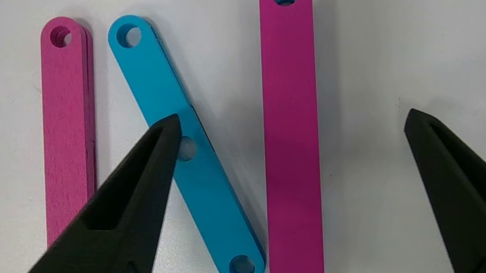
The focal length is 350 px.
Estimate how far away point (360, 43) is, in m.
0.14
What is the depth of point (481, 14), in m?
0.13
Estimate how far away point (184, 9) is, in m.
0.14
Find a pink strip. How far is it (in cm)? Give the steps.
Pixel: (288, 74)
Edges: (265, 148), (318, 145)
Size in pixels = √((318 − 265)² + (148 − 145)²) = 53 px
Actual size ≈ 1.9 cm
Depth = focal length × actual size ÷ size in pixels = 350 × 1.9 ÷ 53 = 12.5 cm
